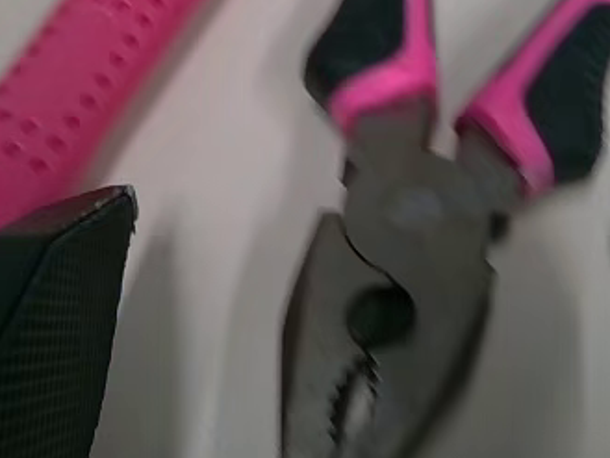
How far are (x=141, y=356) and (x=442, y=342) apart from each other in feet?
0.137

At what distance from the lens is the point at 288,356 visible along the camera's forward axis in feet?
0.309

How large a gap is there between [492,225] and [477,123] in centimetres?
1.6

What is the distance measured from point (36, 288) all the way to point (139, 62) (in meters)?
0.057

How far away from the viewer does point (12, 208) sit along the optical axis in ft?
0.336

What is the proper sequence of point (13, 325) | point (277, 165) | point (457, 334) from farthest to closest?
point (277, 165), point (457, 334), point (13, 325)

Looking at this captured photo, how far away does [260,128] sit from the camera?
119 millimetres

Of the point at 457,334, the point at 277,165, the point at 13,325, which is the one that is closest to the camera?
the point at 13,325

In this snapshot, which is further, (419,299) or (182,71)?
(182,71)

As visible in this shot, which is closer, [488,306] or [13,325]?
[13,325]

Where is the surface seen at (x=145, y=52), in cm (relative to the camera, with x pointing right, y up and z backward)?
(-2.7, 2.9, -11.7)

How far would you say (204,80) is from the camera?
0.123 m

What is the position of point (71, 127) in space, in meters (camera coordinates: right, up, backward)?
(-0.035, 0.015, -0.108)

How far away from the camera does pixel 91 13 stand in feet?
0.372

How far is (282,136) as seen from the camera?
11.9cm

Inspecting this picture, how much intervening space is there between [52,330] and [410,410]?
4.2cm

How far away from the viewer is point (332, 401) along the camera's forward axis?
91 millimetres

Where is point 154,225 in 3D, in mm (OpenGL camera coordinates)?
(-23, 1, -112)

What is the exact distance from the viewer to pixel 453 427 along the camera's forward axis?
0.097 meters

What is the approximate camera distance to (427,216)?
9.7cm

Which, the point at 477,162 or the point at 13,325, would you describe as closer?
the point at 13,325

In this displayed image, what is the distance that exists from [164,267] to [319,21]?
0.054 meters
